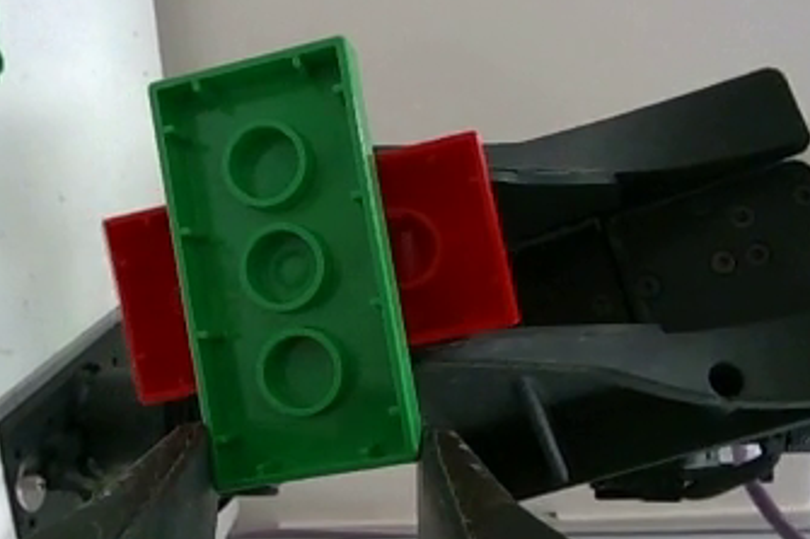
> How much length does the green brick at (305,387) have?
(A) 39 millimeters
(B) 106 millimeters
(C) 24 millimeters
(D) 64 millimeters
D
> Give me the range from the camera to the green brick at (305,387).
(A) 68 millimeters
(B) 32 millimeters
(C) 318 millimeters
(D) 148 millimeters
D
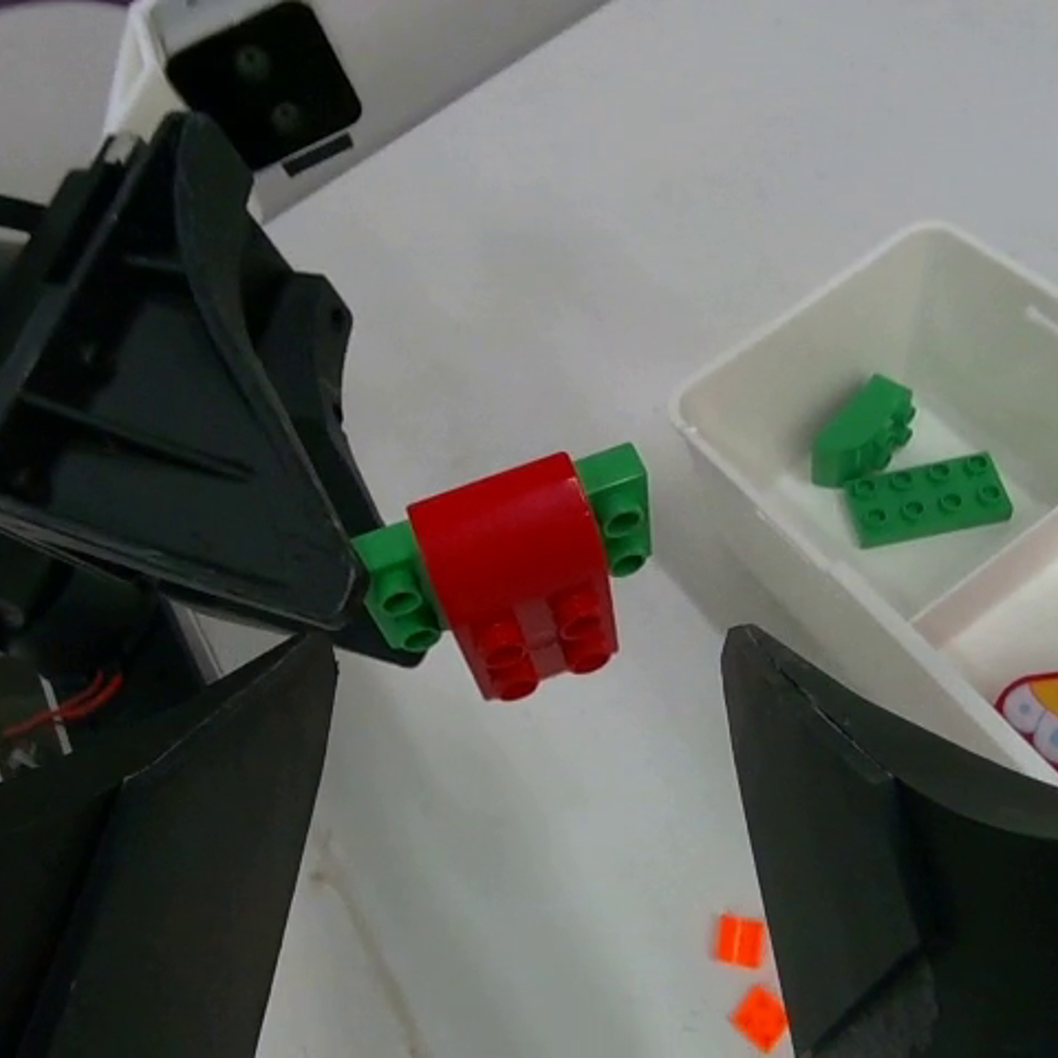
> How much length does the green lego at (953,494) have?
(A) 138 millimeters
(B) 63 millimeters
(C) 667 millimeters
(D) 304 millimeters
B
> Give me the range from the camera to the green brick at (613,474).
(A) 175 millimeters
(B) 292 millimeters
A
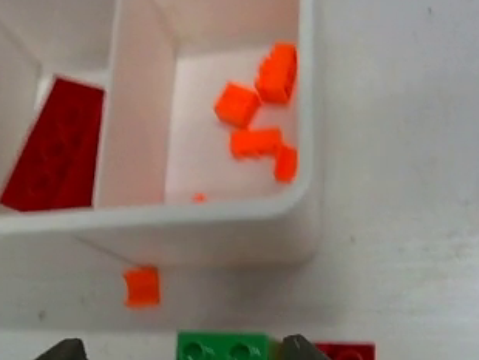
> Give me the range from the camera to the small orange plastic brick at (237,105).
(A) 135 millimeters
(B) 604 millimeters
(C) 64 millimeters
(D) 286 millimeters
D
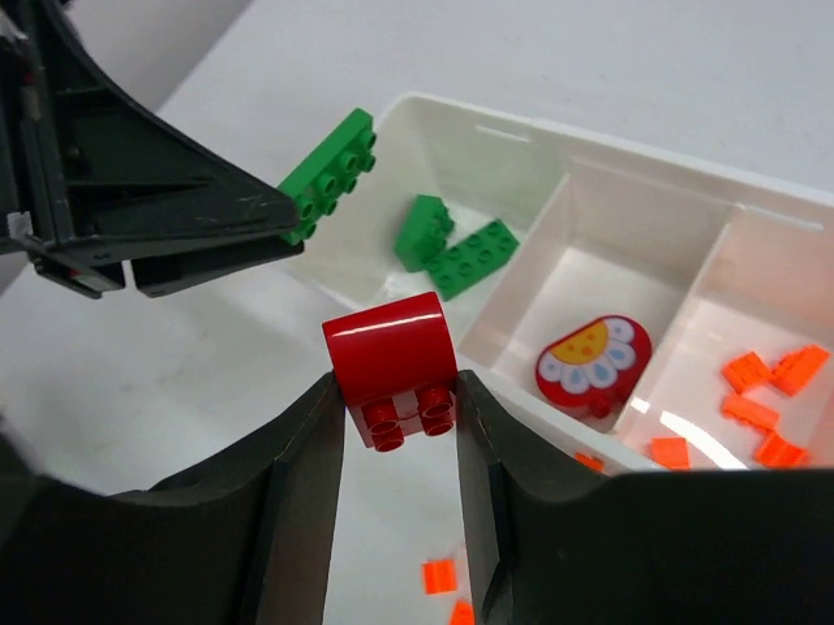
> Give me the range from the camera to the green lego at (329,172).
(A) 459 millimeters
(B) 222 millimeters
B
